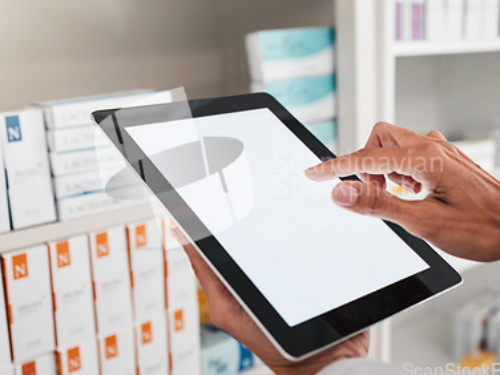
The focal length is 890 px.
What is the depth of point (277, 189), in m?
0.659
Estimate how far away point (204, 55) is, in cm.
114.0
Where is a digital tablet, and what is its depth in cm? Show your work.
Pixel: (274, 218)
Edge pixels: (117, 109), (391, 314)
Apparent span = sqrt((391 - 117)^2 + (314 - 109)^2) = 342 px
True span ≈ 24.5 cm
Depth = focal length * true span / apparent span = 890 * 24.5 / 342 = 63.8 cm
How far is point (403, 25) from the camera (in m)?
1.020
